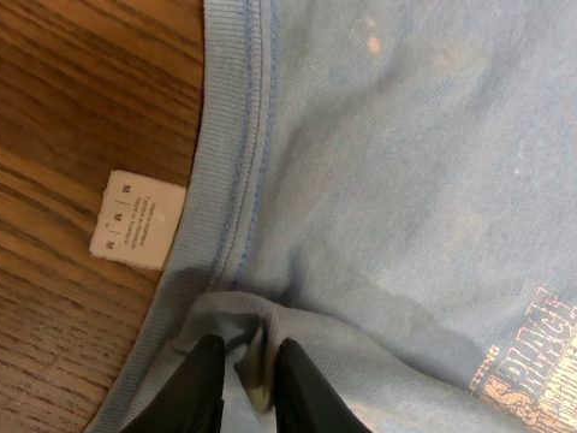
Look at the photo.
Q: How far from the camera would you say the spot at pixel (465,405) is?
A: about 14.7cm
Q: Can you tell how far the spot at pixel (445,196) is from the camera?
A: about 13.6cm
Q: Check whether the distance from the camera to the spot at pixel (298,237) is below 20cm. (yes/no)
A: yes
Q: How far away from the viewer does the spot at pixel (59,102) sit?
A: about 10.5cm
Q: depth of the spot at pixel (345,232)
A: about 12.9cm
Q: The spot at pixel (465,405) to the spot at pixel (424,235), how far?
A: about 6.7cm
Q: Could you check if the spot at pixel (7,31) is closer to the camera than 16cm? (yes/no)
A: yes
